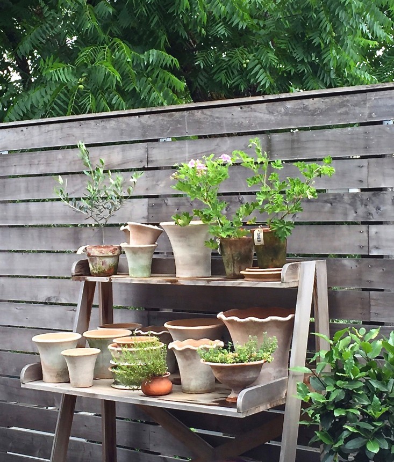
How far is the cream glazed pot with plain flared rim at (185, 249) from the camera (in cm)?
273.4
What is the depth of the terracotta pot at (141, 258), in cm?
287.5
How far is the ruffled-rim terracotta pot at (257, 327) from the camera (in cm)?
252.7
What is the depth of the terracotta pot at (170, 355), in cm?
288.5
